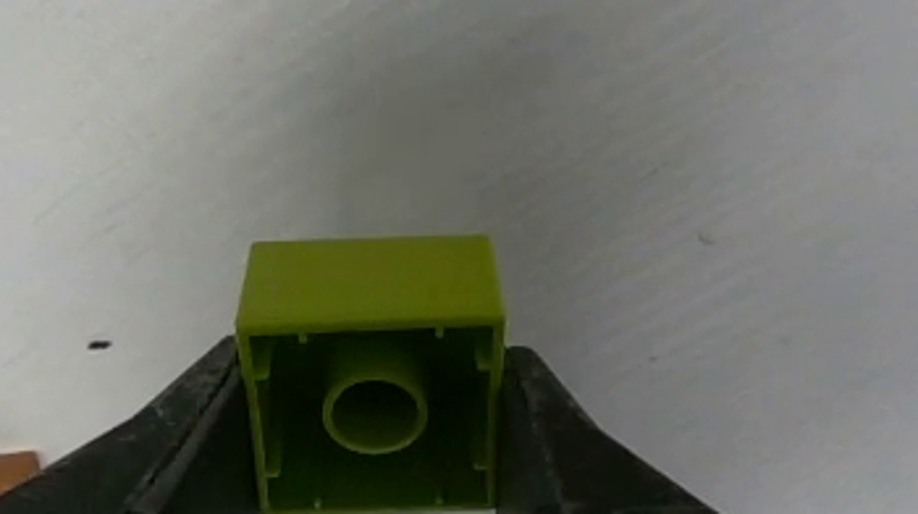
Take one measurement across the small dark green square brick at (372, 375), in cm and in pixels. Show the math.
Actual size ≈ 3.8 cm
Opposite edges: (368, 238), (376, 511)
Apparent size = √((376 − 368)² + (511 − 238)²) = 273 px
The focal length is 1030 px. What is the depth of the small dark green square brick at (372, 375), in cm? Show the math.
Distance from the camera = focal length × actual size / apparent size = 1030 × 3.8 / 273 = 14.3 cm
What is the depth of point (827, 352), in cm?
17.9
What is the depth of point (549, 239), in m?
0.168
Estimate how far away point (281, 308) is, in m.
0.130
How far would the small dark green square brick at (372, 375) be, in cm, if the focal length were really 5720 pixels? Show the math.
Distance from the camera = focal length × actual size / apparent size = 5720 × 3.8 / 273 = 79.6 cm
